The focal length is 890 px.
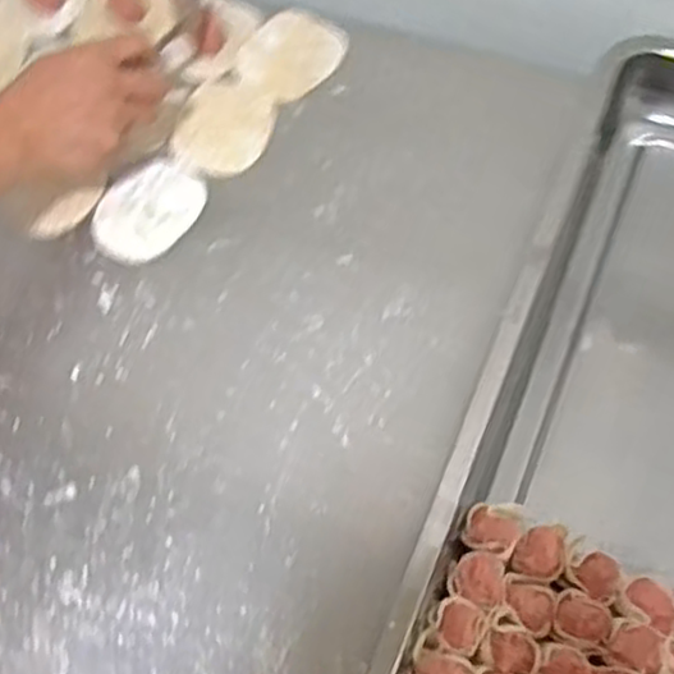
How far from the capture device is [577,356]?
59.3 cm

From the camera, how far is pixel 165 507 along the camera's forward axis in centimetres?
55.1

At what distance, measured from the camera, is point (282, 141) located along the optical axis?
678 millimetres

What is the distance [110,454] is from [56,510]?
0.048 meters

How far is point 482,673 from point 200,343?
277 mm

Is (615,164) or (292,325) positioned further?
(615,164)

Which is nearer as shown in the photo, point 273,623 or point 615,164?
point 273,623

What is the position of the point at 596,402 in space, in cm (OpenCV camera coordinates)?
(16.7, 4.2, 57.7)

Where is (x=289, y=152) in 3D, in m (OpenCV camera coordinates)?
(-0.036, -0.138, 0.673)

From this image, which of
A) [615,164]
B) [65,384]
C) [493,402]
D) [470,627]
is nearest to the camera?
[470,627]

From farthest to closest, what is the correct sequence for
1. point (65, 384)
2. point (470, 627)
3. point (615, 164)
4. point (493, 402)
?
point (615, 164), point (65, 384), point (493, 402), point (470, 627)

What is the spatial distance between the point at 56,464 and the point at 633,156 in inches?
18.09

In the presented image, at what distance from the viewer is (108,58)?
587 mm

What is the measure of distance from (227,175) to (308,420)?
0.208 m

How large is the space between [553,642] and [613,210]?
31.1 cm

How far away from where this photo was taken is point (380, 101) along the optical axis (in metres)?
0.685

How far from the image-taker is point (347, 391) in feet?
1.910

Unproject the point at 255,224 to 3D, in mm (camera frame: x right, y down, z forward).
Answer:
(-59, -81, 643)

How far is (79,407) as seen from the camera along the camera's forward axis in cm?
58.5

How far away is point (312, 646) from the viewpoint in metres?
0.513

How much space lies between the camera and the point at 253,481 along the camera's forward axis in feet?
1.822

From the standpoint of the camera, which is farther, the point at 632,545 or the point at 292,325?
the point at 292,325

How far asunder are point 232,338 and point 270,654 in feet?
0.679
